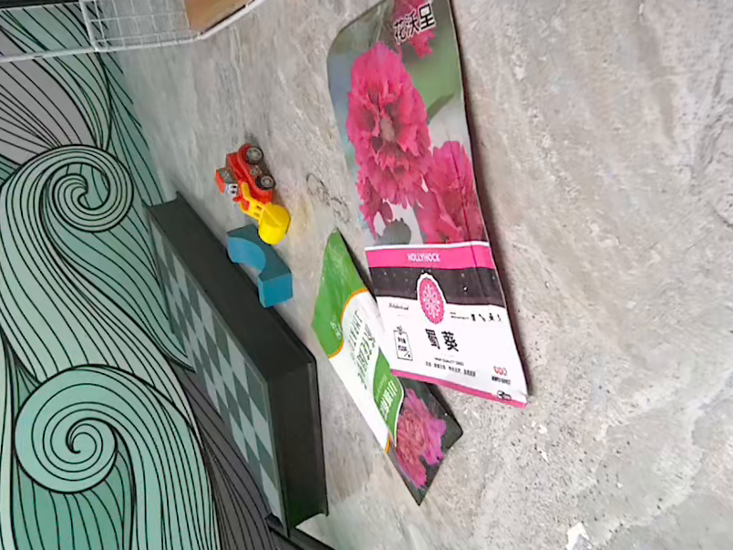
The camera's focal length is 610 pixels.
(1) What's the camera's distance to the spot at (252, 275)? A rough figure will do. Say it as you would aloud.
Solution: fifty-six centimetres
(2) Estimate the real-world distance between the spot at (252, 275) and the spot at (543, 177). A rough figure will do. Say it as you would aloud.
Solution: thirty-eight centimetres
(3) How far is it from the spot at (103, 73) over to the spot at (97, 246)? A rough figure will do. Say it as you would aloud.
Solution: twenty-two centimetres
